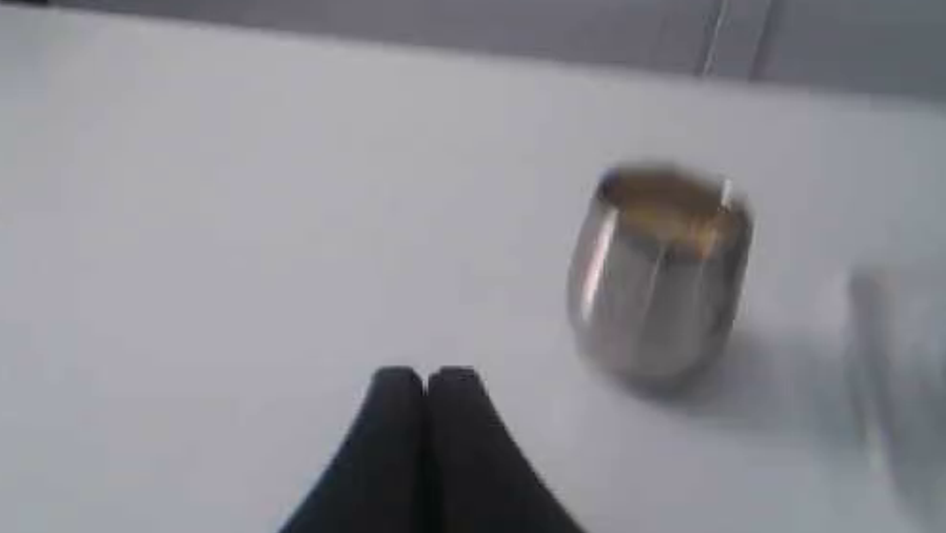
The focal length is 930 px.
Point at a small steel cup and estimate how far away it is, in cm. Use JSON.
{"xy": [665, 238], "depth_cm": 39.4}
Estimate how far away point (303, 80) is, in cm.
66.9
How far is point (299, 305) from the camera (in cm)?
44.4
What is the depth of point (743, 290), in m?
0.49
